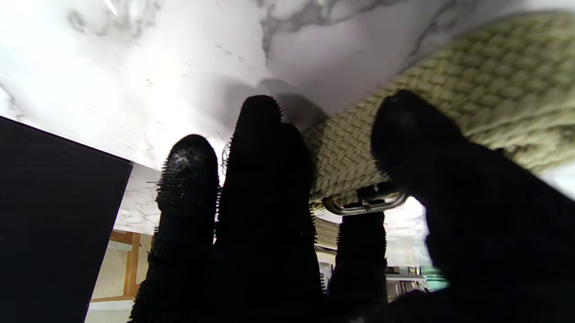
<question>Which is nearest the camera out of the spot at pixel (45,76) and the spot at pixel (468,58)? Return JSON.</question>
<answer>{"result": "spot at pixel (468,58)"}</answer>
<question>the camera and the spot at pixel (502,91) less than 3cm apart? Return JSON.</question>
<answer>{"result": false}</answer>
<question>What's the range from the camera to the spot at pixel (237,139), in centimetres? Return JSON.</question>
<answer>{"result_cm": 8.2}</answer>
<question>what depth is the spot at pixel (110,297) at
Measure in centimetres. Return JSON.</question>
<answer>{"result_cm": 48.8}</answer>
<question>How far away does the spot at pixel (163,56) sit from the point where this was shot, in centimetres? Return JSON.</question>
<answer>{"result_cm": 9.0}</answer>
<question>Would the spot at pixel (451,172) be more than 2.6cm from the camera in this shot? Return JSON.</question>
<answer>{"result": true}</answer>
